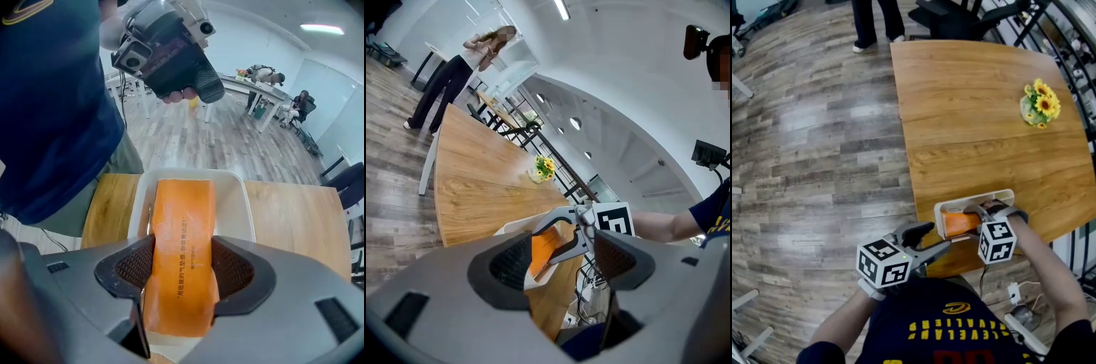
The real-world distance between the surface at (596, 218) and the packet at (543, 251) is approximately 12 cm.
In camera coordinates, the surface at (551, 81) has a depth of 216 cm.
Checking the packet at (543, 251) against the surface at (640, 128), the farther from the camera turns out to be the surface at (640, 128).
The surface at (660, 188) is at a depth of 301 cm.
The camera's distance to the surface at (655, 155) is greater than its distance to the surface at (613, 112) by 110 cm.
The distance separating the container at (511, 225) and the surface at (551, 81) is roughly 330 cm.
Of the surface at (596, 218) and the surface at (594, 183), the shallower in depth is the surface at (596, 218).
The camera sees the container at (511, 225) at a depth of 19 cm.
